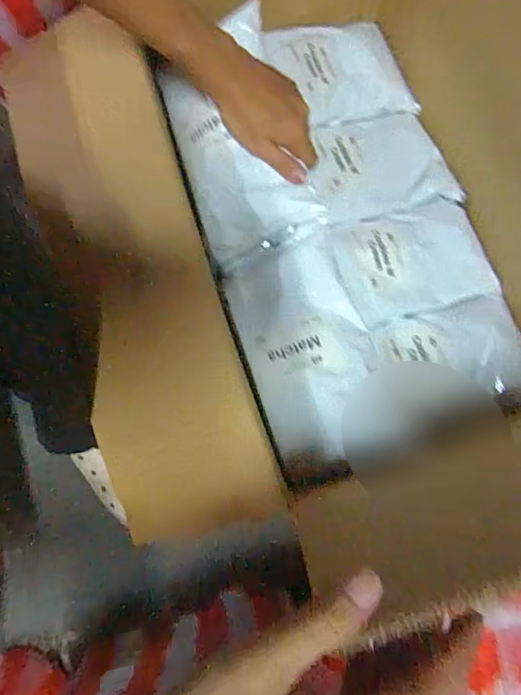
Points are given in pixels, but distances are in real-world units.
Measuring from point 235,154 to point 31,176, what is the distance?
0.24 meters

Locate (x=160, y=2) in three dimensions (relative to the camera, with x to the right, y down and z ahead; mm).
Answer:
(-86, -295, 348)

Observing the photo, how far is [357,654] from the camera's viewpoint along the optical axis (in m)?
0.18

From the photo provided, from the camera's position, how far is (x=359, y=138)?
519 mm

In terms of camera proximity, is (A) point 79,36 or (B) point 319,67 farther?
(B) point 319,67

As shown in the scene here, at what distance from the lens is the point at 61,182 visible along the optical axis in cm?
48.9

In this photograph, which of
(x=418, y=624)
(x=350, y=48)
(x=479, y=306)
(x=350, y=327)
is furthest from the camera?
(x=350, y=48)

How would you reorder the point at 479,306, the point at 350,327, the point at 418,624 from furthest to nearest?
1. the point at 479,306
2. the point at 350,327
3. the point at 418,624

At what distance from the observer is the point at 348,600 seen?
0.599 feet

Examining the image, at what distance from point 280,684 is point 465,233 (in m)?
0.52

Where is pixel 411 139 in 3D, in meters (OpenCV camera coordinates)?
(0.199, -0.273, 0.536)

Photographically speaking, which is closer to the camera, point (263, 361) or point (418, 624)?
point (418, 624)

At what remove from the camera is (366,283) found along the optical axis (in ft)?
1.61

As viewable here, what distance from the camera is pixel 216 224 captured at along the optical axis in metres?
0.49

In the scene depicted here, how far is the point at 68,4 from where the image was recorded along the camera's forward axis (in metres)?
0.43

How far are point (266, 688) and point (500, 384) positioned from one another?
0.41 meters

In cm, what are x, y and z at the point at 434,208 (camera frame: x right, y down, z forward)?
(22.3, -17.7, 51.9)

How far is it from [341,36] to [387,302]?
371mm

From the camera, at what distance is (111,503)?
50.5 centimetres

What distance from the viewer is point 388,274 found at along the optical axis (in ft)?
1.60

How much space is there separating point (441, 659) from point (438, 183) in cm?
51.7

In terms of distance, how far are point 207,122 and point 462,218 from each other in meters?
0.34

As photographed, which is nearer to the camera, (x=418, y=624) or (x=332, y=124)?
(x=418, y=624)
